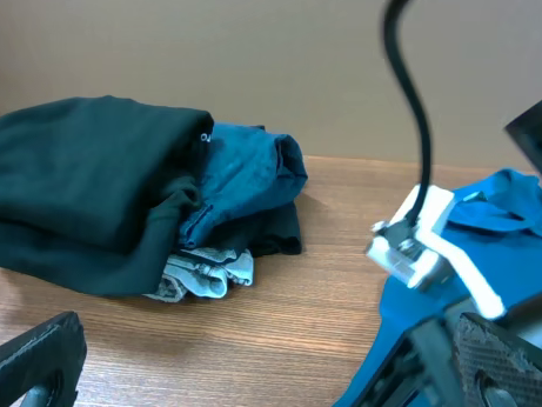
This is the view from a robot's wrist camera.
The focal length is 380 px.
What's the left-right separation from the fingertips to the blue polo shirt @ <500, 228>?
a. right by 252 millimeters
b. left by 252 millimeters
a
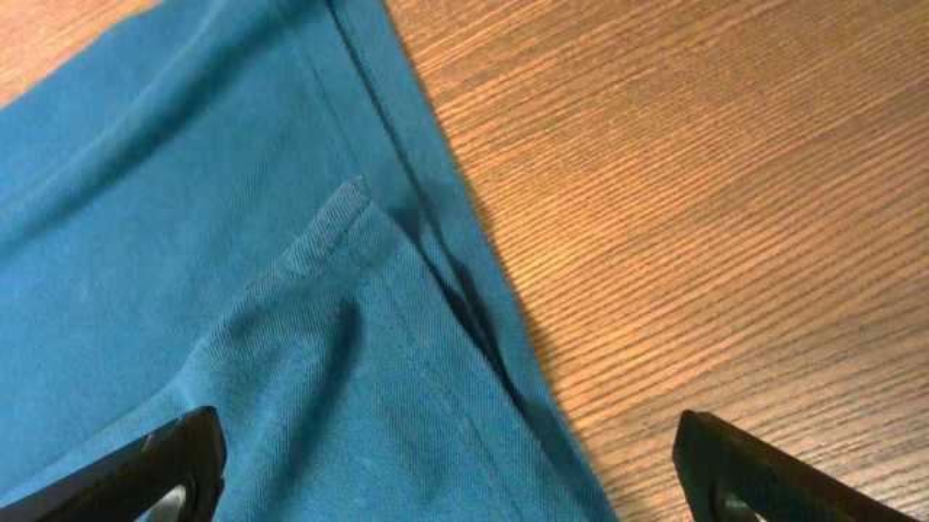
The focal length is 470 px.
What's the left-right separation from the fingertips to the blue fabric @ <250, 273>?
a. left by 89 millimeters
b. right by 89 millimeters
a
